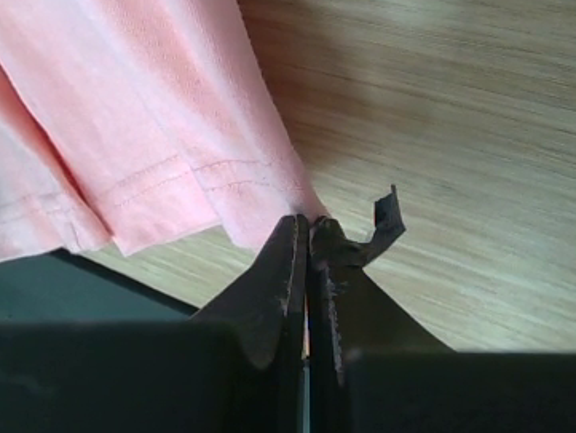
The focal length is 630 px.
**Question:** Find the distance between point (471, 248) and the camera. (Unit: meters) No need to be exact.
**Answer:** around 0.17 m

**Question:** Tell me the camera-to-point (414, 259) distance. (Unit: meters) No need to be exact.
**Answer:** around 0.18 m

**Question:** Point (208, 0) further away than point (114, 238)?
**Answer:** no

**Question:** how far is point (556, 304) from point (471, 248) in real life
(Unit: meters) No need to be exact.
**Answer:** around 0.03 m

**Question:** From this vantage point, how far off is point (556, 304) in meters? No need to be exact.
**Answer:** around 0.16 m

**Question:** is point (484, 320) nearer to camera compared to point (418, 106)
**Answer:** no

